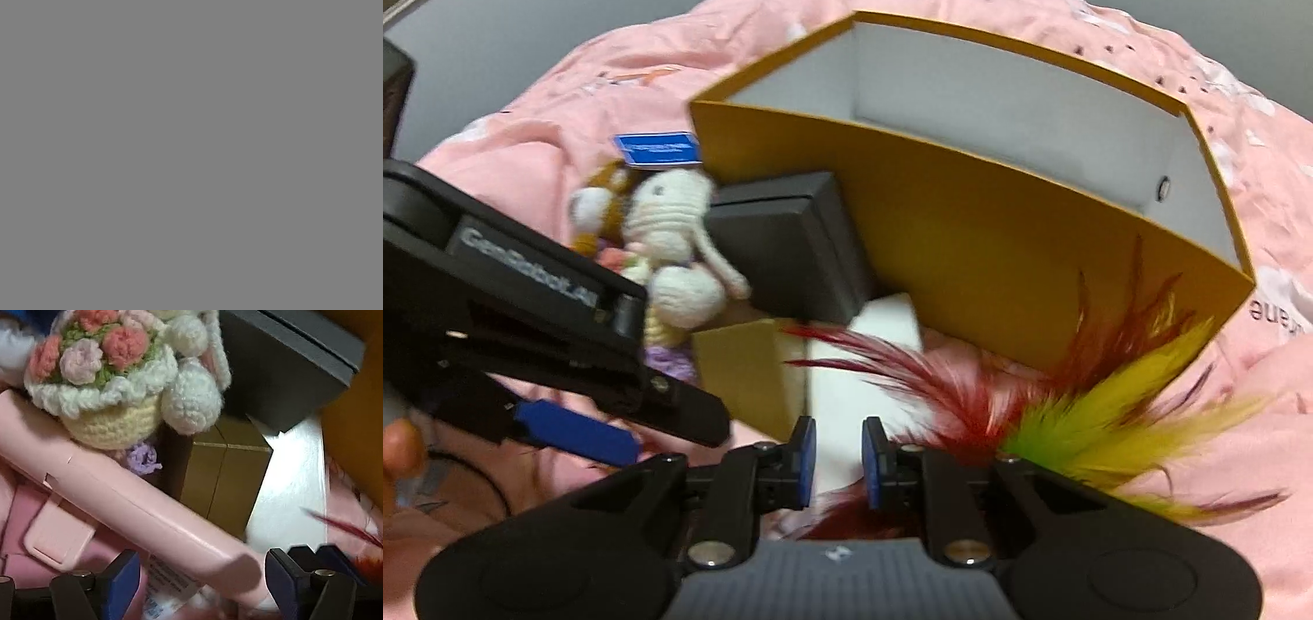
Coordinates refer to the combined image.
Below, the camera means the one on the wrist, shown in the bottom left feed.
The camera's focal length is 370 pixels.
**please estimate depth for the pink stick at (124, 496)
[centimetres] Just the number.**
14.5

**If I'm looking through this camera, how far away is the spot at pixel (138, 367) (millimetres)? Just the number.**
121

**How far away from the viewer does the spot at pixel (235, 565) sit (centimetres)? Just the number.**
15.2

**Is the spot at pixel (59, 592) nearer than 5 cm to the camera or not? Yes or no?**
no

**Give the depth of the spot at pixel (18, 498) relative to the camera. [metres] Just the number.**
0.161

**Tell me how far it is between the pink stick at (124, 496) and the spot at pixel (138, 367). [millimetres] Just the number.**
52

